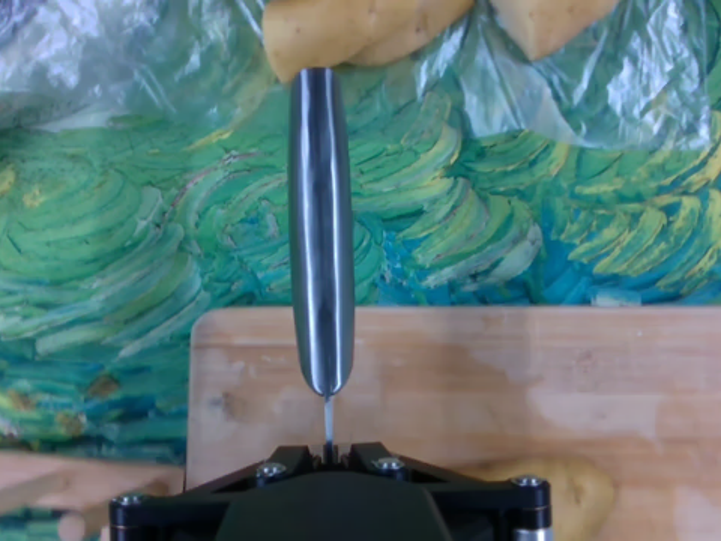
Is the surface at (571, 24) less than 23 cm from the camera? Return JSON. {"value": false}
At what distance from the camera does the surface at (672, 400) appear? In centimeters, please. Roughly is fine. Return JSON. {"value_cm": 30}
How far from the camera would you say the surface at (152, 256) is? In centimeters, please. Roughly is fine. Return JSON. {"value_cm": 32}
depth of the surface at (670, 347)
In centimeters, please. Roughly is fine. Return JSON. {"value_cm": 30}
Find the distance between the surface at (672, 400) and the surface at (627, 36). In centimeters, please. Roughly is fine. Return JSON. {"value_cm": 18}
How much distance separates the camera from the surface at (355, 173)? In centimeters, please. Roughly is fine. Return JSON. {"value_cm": 33}
